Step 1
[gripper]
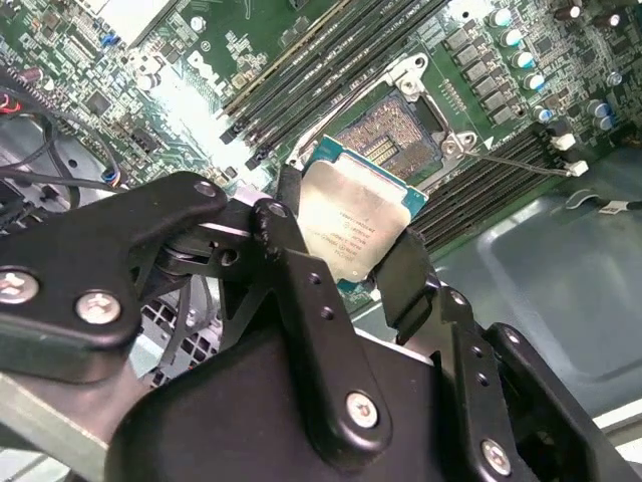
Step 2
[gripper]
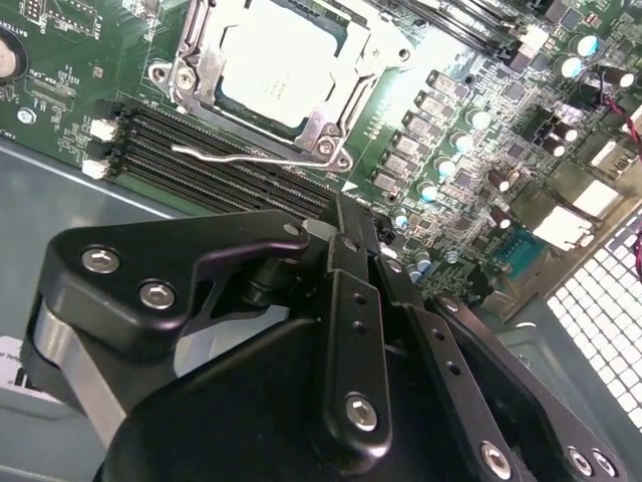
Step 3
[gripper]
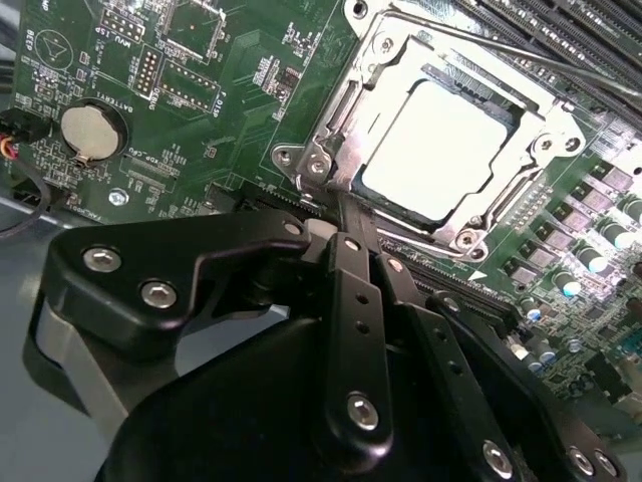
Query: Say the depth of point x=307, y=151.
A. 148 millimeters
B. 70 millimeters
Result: A.
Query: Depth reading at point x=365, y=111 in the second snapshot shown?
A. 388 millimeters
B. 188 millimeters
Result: B.
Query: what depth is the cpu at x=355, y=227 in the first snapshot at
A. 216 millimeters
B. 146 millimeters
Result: B.
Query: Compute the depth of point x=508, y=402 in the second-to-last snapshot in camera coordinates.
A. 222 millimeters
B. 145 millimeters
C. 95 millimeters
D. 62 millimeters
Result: C.
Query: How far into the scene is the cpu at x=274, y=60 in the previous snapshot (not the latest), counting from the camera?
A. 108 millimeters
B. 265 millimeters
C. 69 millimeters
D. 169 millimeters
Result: D.
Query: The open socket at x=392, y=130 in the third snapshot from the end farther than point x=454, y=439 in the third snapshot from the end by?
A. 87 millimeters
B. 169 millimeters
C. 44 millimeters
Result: B.
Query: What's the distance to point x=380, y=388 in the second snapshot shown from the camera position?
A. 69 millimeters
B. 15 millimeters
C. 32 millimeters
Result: A.
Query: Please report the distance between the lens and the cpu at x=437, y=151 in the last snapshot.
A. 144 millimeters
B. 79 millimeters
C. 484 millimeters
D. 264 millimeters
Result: A.
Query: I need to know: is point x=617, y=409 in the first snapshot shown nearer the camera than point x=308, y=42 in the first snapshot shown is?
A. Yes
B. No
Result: A.
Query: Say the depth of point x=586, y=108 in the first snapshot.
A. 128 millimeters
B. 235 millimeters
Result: B.
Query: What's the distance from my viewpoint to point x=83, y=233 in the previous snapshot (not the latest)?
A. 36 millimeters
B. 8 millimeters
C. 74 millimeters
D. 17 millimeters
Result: C.
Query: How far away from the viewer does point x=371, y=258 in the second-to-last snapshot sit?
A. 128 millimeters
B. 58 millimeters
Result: A.
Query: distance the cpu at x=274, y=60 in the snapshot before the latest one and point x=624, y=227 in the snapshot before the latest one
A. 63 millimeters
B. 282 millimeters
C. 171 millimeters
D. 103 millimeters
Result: C.
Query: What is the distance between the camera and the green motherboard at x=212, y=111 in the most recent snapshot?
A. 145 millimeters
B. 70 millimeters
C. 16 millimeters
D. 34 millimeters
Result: A.
